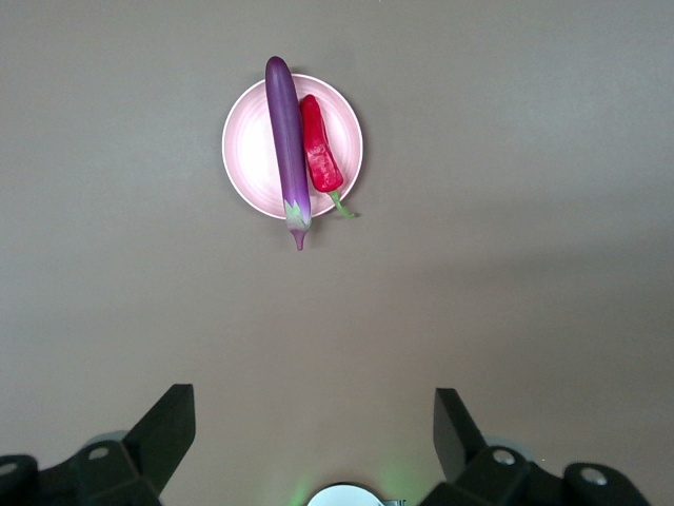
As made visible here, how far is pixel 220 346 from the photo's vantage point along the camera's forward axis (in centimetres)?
66.7

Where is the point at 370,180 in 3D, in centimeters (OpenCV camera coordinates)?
(4.4, -11.3, 60.0)

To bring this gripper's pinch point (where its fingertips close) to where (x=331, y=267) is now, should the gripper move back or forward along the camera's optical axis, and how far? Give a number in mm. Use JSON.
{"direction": "forward", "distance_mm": 466}

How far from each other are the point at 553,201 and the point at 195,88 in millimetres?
543

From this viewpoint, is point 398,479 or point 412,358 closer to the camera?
point 412,358

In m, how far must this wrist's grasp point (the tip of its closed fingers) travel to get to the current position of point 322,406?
0.550

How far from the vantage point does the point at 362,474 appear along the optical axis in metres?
0.706

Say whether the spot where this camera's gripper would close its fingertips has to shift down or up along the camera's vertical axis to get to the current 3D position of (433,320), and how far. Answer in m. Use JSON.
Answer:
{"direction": "down", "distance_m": 0.037}

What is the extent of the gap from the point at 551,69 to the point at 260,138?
16.29 inches

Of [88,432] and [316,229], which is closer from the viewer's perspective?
[316,229]

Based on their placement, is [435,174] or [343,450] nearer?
[435,174]

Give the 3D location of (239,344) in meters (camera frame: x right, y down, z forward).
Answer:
(-0.164, 0.141, 0.664)

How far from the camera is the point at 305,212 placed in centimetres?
55.4

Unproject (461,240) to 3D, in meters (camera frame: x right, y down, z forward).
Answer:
(0.182, -0.025, 0.611)

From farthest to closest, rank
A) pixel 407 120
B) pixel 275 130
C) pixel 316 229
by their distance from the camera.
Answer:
pixel 316 229
pixel 407 120
pixel 275 130

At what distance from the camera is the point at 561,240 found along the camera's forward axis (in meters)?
0.602

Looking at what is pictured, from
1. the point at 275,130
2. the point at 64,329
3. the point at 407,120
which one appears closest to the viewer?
the point at 275,130

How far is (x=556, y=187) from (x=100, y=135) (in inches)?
26.56

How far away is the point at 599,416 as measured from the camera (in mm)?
661

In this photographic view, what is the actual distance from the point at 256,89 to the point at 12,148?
1.283 ft

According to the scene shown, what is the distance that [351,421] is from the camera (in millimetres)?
685

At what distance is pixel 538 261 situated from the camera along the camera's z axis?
611 mm

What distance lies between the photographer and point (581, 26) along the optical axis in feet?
1.775

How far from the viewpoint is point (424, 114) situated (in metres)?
0.576

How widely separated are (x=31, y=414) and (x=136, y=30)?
66.5 centimetres

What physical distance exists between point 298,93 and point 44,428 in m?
0.722

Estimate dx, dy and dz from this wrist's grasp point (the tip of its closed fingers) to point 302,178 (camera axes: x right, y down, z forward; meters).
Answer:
(-0.040, -0.168, 0.384)
